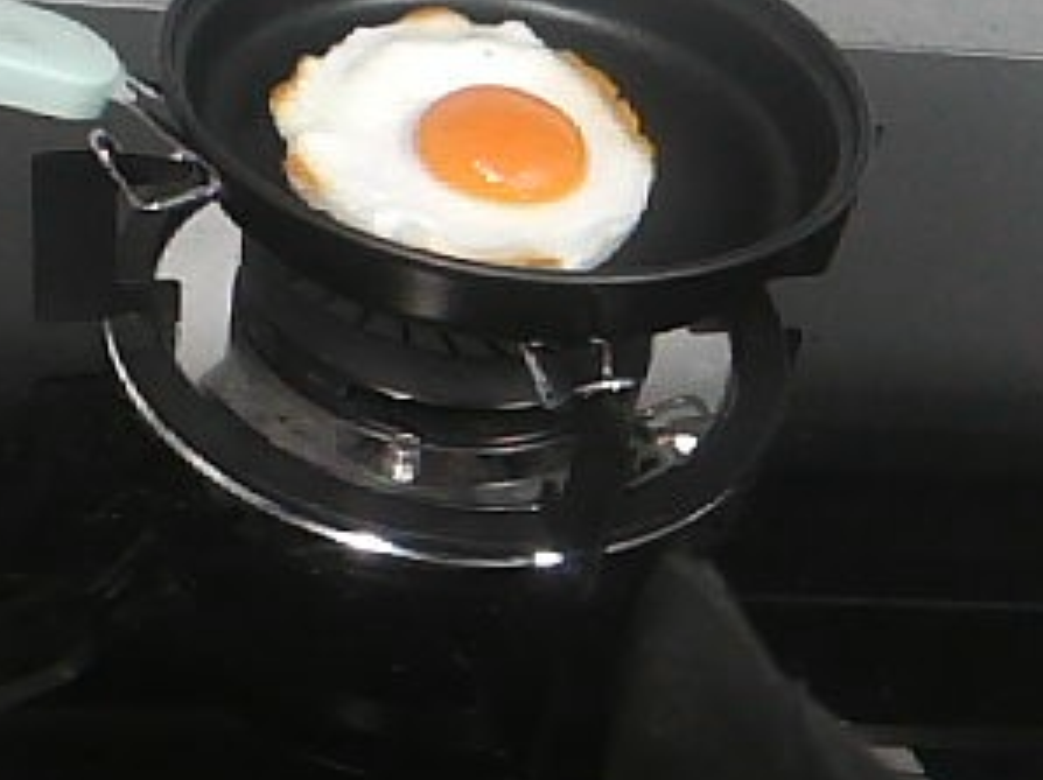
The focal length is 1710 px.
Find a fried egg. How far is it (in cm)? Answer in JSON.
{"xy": [463, 138], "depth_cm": 39.4}
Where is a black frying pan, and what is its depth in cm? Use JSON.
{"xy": [743, 92], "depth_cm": 43.1}
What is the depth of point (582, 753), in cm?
35.5
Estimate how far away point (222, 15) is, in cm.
42.1
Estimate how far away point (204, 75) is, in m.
0.406
